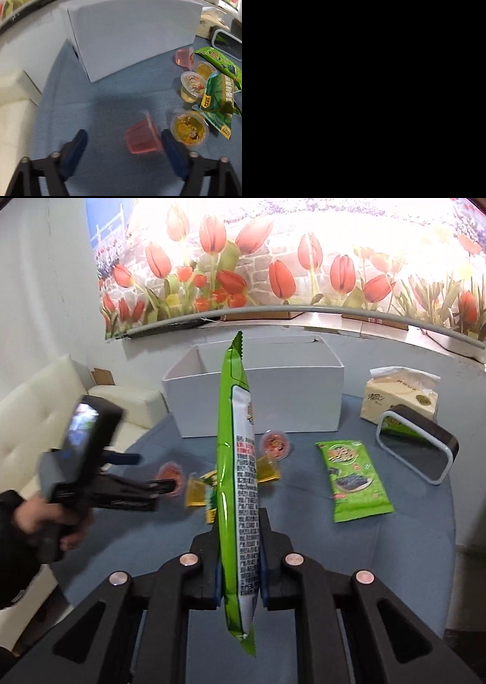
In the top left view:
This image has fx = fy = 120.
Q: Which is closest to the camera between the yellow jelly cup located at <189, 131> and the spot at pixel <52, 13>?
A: Going with the yellow jelly cup located at <189, 131>.
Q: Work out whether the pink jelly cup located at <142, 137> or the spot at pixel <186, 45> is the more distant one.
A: The spot at pixel <186, 45> is the farther one.
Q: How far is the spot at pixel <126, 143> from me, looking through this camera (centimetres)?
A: The camera is 13.0 centimetres from the spot at pixel <126, 143>.
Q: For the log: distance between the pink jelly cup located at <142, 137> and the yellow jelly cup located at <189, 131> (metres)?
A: Best guess: 0.055 metres.
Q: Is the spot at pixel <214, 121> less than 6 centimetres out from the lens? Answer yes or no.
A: No
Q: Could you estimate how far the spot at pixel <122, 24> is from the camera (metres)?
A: Estimated at 0.132 metres.
